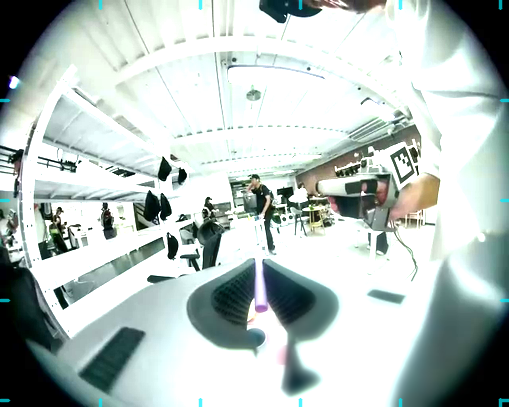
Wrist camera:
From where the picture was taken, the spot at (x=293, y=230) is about 3.58m away.
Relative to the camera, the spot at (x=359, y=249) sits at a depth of 1.68m.
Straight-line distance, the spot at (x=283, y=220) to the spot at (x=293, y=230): 0.88m.
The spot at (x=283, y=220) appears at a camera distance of 4.43m.
